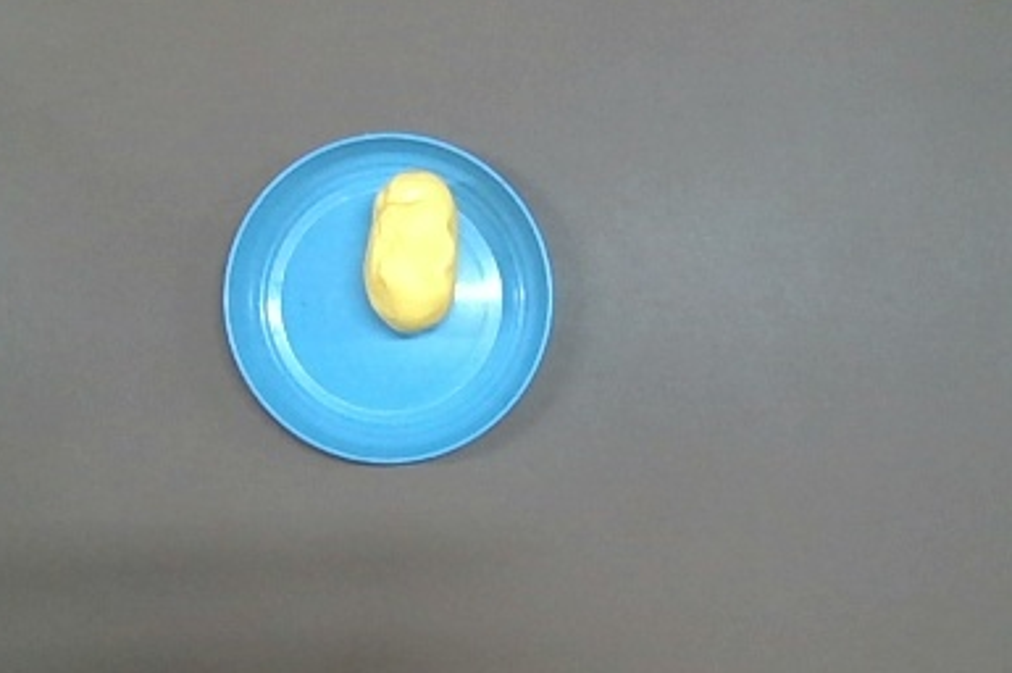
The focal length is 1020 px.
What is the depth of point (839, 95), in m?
0.622
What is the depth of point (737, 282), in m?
0.626
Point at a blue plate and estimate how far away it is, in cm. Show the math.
Position in the image: (369, 395)
Opposite edges: (224, 298), (550, 298)
Apparent size = 550 - 224 = 326 px
Physical size ≈ 19.7 cm
Depth = focal length · physical size / apparent size = 1020 · 19.7 / 326 = 61.6 cm
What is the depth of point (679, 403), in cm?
62.8
